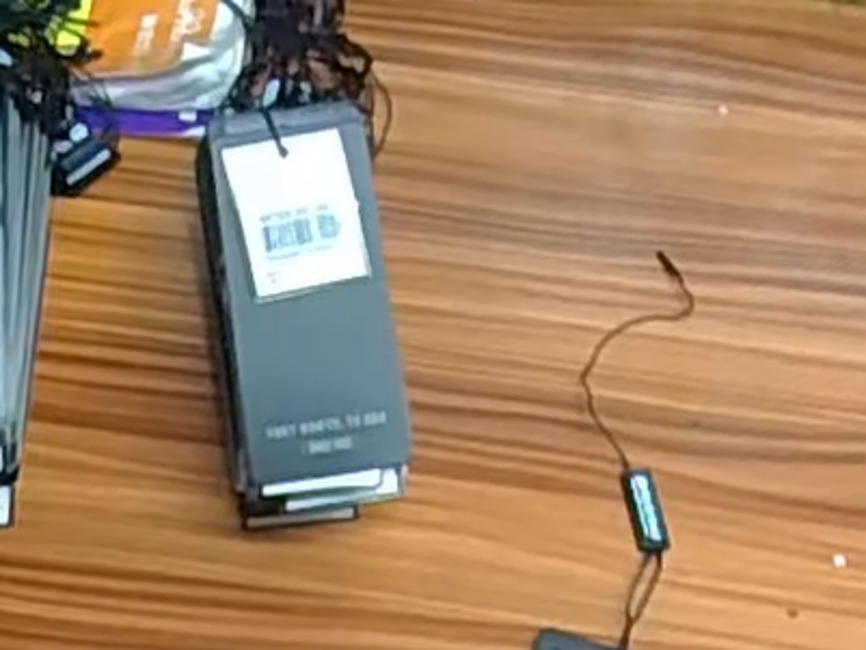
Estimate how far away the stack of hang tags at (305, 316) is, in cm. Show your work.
Opposite edges: (275, 109), (332, 520)
Physical size ≈ 13.2 cm
Size in the image = √((332 - 275)² + (520 - 109)²) = 415 px
Focal length ≈ 1410 px
Distance = focal length · physical size / size in the image = 1410 · 13.2 / 415 = 44.8 cm
